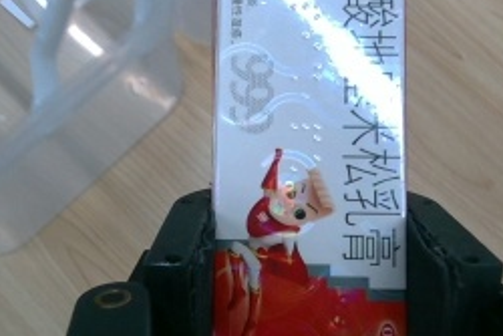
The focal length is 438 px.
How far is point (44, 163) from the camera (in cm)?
27.8
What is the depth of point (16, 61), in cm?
29.0
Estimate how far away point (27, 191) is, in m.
0.274
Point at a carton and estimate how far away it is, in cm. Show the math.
Pixel: (310, 156)
Opposite edges: (214, 164), (403, 166)
Apparent size = √((403 - 214)² + (166 - 164)²) = 189 px
Real size ≈ 4.1 cm
Distance = focal length · real size / apparent size = 438 · 4.1 / 189 = 9.5 cm
